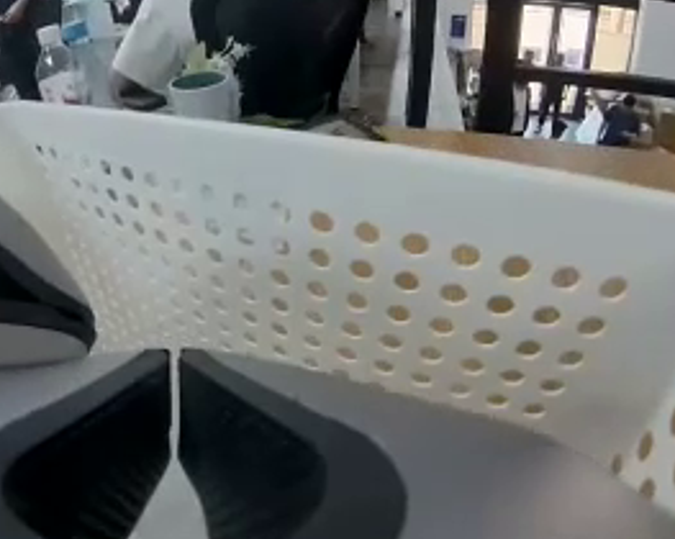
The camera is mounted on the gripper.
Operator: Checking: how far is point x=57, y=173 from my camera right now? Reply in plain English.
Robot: Depth: 18.8 centimetres.
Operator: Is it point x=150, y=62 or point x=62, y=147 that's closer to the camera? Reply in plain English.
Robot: The nearer one is point x=62, y=147.
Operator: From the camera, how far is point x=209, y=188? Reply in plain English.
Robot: Maybe 15.4 centimetres.
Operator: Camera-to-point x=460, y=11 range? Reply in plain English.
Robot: Maybe 638.3 centimetres.
